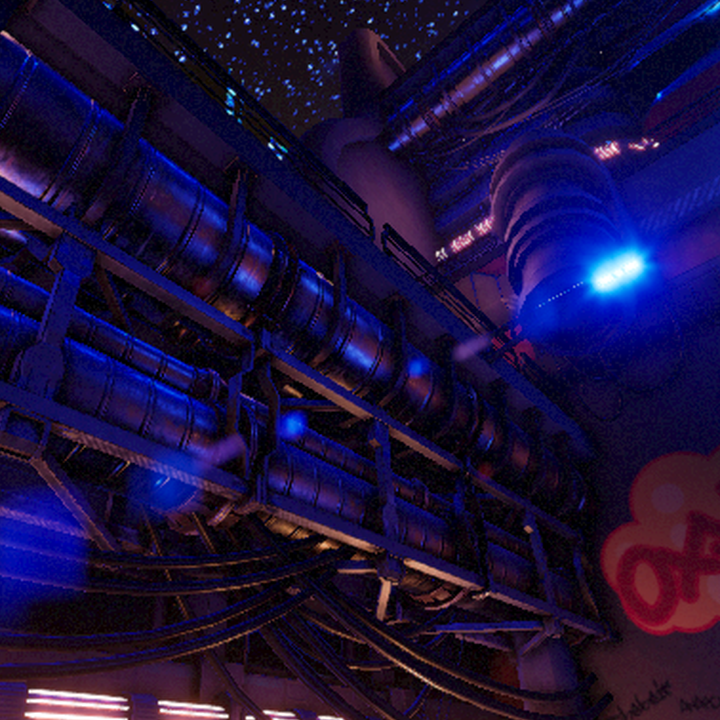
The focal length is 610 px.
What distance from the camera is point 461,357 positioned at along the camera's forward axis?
1201cm

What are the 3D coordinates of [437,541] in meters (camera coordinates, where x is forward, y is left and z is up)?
(9.73, -1.25, -2.97)

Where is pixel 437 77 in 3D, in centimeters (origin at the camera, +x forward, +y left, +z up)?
(3829, -474, 1721)

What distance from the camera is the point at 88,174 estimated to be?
6681 millimetres

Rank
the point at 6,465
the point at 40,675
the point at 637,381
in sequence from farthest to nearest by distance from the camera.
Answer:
the point at 637,381, the point at 6,465, the point at 40,675

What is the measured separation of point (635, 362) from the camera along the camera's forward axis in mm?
16330

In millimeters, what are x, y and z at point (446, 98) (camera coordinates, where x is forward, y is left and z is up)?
(37926, -5282, 15814)

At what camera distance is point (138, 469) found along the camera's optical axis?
21.0ft

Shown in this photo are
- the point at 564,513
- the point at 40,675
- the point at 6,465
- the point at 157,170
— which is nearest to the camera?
the point at 40,675

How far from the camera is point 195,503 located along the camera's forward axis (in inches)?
271

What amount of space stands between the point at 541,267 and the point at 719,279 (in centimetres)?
500

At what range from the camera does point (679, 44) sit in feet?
116

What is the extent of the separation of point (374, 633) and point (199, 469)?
359 cm

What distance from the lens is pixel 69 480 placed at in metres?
5.87

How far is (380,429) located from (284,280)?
274 cm

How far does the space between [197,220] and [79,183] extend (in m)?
1.37

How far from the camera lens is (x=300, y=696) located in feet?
36.3

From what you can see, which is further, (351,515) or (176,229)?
(351,515)

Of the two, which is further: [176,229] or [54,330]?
[176,229]

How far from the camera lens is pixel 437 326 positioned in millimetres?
11251

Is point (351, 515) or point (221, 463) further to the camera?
point (351, 515)

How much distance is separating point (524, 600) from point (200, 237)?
8.12 meters

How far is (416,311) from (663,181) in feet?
45.3
